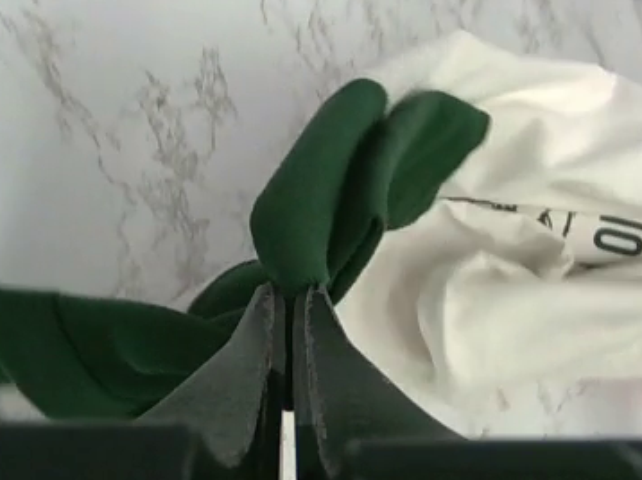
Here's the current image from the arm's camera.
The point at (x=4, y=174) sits 14.4 inches from the camera.
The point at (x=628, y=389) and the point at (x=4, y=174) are 20.5 inches apart.
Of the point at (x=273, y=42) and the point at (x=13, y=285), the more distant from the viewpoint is the point at (x=273, y=42).
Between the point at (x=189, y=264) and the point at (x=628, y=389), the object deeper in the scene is the point at (x=628, y=389).
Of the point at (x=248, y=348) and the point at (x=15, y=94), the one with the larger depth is the point at (x=15, y=94).
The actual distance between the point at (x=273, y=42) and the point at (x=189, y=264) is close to 6.6 inches.
